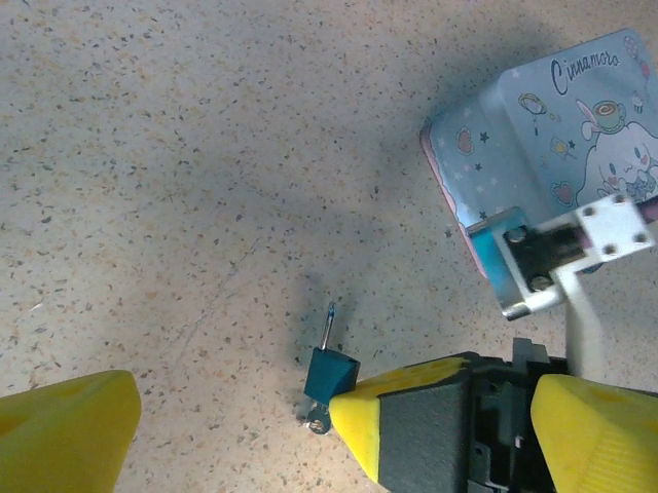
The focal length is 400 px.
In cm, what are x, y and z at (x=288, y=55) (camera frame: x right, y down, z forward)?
(-2.6, -12.3, 25.8)

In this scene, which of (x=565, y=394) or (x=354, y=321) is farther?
(x=354, y=321)

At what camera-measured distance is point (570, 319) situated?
5.50 inches

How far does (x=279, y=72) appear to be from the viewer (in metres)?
0.25

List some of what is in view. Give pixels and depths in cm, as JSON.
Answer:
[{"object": "pale blue cartoon-printed tin", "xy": [554, 124], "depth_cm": 23.7}, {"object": "padlock", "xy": [332, 375], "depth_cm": 19.5}]

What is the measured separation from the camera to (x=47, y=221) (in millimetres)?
190

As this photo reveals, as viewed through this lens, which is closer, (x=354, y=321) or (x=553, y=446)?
(x=553, y=446)

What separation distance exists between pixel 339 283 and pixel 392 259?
42 millimetres

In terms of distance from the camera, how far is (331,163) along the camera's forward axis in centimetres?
25.8

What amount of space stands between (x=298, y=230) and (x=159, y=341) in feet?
0.32

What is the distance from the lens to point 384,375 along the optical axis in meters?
0.20

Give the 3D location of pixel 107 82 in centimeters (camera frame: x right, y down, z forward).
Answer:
(-11.8, -8.7, 21.0)

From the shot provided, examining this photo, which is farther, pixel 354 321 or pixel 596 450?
pixel 354 321

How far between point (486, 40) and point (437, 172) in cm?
14.5

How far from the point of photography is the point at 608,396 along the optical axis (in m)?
0.08

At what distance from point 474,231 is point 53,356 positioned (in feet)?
0.63

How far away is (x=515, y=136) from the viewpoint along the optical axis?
22.6cm

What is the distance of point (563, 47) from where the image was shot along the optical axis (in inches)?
15.14
